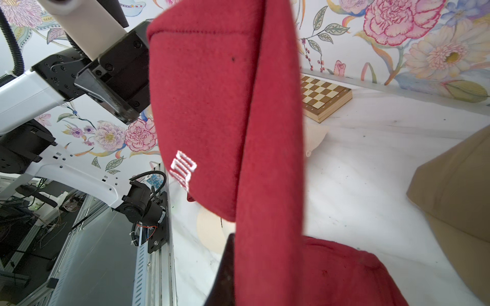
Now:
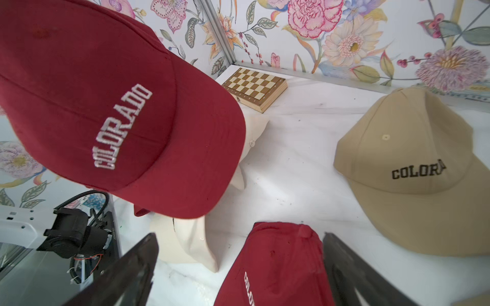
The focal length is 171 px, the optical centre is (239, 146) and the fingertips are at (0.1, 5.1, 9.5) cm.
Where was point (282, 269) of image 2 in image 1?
[335, 293]
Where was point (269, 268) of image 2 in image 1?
[320, 288]
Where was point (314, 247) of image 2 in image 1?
[382, 281]
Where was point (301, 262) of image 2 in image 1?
[362, 291]
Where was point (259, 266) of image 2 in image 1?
[306, 283]
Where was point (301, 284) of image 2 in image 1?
out of view
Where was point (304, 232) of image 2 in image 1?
[369, 261]
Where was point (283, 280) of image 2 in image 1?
[337, 304]
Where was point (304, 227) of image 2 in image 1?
[369, 256]
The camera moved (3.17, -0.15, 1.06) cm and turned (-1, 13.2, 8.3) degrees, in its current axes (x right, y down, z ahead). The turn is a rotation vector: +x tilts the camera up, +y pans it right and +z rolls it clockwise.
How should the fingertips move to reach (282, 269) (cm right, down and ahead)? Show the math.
In image 1: (335, 293)
Lens distortion: small
Without the rotation = (335, 293) rotated by (1, -13.2, -8.3) degrees = (305, 262)
Disparity in x = 305 − 282 = 23 px
Pixels from centre = 305 − 239 = 66 px
Depth = (focal length × move right − pixels from centre × move ahead) ÷ disparity = (171 × 3.17 − 66 × 1.06) ÷ 23 = (542.07 − 69.96) ÷ 23 = 472.11 ÷ 23 = 20.5 cm
Right of the camera ≈ 5.1 cm
Down from the camera ≈ 13.7 cm
From the fingertips = (right, down, depth) − fingertips = (5.1, 13.7, 20.5) − (0.1, 5.1, 9.5) = (5.0, 8.6, 11.0) cm
If I closed now, would that point be between the fingertips? no
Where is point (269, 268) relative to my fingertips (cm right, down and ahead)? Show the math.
In image 1: (320, 288)
Lens distortion: small
Without the rotation = (320, 288) rotated by (1, -13.2, -8.3) degrees = (292, 262)
Disparity in x = 292 − 269 = 23 px
Pixels from centre = 292 − 239 = 53 px
Depth = (focal length × move right − pixels from centre × move ahead) ÷ disparity = (171 × 3.17 − 53 × 1.06) ÷ 23 = (542.07 − 56.18) ÷ 23 = 485.89 ÷ 23 = 21.1 cm
Right of the camera ≈ 3.8 cm
Down from the camera ≈ 14.1 cm
From the fingertips = (right, down, depth) − fingertips = (3.8, 14.1, 21.1) − (0.1, 5.1, 9.5) = (3.7, 9.0, 11.6) cm
If I closed now, would that point be between the fingertips? no
